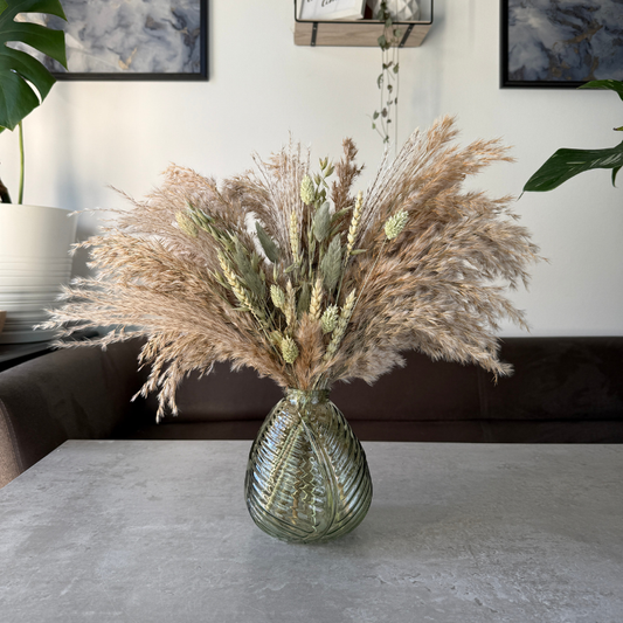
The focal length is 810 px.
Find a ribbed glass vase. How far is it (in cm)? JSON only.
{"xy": [307, 471], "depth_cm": 97.8}
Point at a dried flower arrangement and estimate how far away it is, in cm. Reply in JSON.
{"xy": [309, 268], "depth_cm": 100.0}
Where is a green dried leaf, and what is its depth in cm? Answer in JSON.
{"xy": [332, 264], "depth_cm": 95.7}
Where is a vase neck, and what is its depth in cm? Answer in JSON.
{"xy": [306, 395], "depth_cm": 100.1}
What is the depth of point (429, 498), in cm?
114.8
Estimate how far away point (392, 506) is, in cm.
112.1
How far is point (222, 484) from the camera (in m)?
1.21
